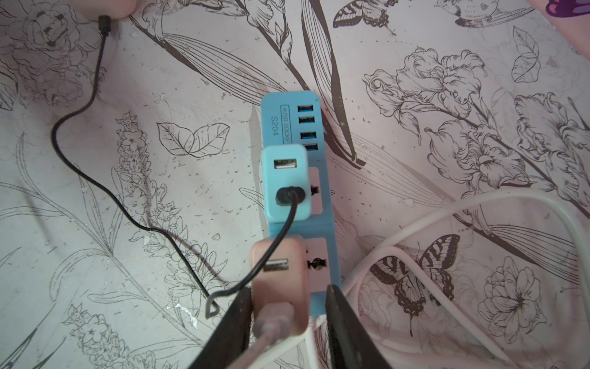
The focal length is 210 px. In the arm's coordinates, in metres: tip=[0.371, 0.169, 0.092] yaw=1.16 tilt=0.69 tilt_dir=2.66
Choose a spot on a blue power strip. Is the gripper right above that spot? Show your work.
Blue power strip: at (292, 110)
Where the gripper would land: (291, 299)
Offset right in the picture ≈ 0.003 m
Offset up in the picture ≈ 0.117 m
Picture right, in the arm's axes = (cos(yaw), sin(yaw)) = (cos(1.16), sin(1.16)) = (0.399, 0.917)
Picture up, in the arm's axes = (-sin(yaw), cos(yaw)) = (-0.917, 0.399)
Move = offset right × picture right + offset up × picture up = 0.003 × (0.399, 0.917) + 0.117 × (-0.917, 0.399) = (-0.106, 0.049) m
Target = tip + move = (0.371, 0.169) + (-0.106, 0.049) = (0.265, 0.218) m
Distance to move = √((-0.106)² + 0.049²) = 0.117 m
Lined up (within 0.02 m)? 0.117 ≥ 0.02, so no
